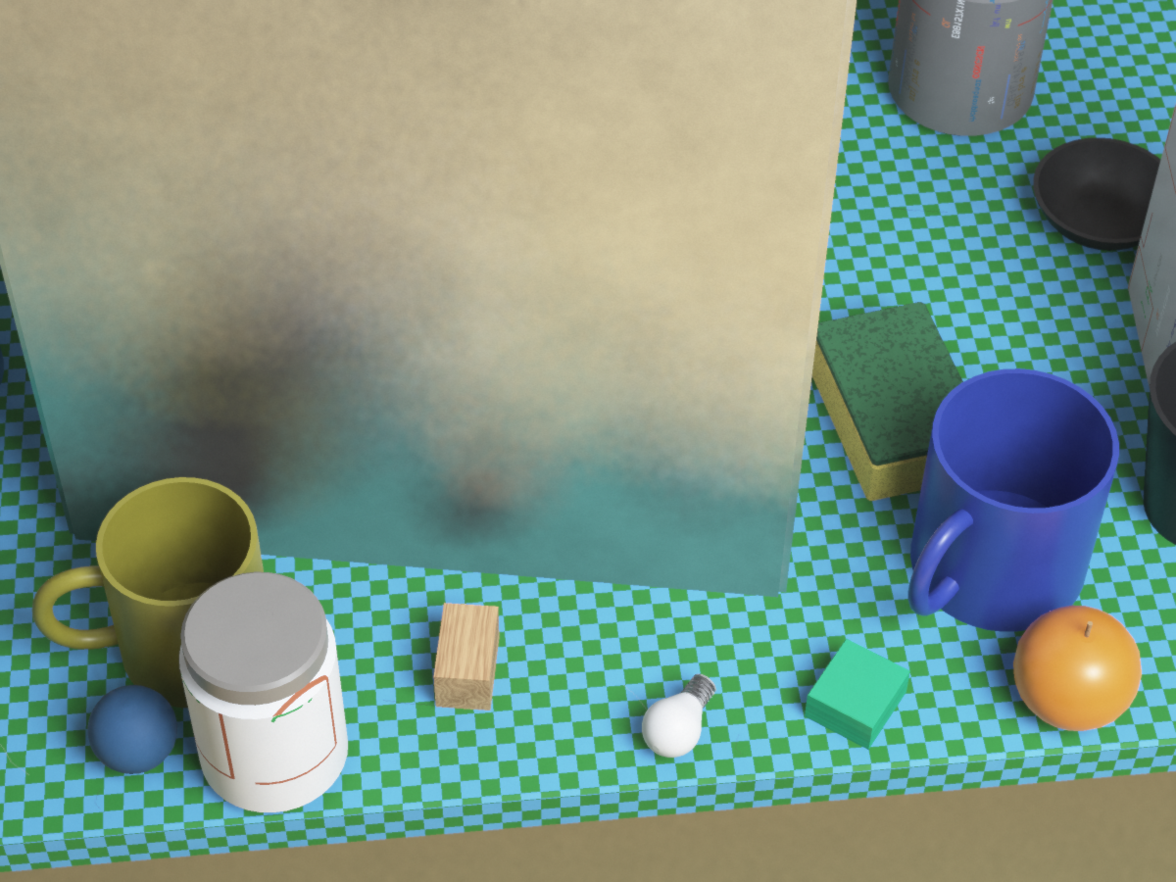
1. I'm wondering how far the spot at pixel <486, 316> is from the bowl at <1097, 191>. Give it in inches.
~19.1 inches.
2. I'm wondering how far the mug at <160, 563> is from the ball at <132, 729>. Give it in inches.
~4.2 inches.
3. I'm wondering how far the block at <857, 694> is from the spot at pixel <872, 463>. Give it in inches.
~5.4 inches.
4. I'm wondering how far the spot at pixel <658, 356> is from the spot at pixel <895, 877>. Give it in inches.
~33.6 inches.
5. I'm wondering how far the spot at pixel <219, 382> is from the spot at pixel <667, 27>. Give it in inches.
~12.6 inches.
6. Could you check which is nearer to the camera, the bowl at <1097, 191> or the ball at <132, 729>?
The ball.
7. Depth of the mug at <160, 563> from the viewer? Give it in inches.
~49.8 inches.
